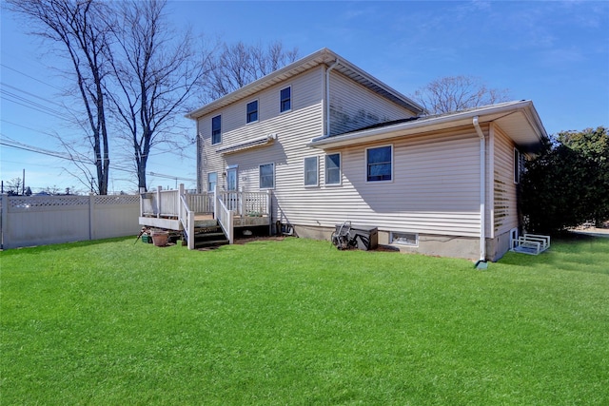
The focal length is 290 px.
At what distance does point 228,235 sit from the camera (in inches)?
354

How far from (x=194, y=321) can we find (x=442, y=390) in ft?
8.44

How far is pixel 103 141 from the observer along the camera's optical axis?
17172 millimetres

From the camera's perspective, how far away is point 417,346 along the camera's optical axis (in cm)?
274

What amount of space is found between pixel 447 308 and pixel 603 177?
9480 millimetres

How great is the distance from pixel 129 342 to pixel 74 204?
10573 mm

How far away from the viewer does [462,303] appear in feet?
12.6

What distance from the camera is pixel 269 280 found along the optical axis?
484 cm

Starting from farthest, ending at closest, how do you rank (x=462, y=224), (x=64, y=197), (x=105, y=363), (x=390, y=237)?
(x=64, y=197)
(x=390, y=237)
(x=462, y=224)
(x=105, y=363)

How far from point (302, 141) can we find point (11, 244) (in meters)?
10.1

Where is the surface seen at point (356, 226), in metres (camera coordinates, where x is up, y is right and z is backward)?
(-0.69, 1.51, -8.39)

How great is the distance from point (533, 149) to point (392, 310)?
10.7 meters

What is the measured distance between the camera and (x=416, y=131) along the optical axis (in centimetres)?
729

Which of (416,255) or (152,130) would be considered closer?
(416,255)

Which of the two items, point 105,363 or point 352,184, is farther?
point 352,184

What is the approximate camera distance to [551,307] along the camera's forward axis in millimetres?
3756

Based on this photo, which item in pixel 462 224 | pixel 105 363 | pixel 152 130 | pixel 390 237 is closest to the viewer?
pixel 105 363

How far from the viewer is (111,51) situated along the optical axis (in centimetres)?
1759

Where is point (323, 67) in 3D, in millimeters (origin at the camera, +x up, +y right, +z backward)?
(4550, 625, -9672)

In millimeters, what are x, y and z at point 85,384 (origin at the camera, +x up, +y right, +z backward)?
(-1400, -1690, -2213)

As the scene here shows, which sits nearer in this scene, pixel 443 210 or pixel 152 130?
pixel 443 210

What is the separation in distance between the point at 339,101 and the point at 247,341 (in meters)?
9.07

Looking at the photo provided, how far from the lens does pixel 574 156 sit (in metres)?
9.48
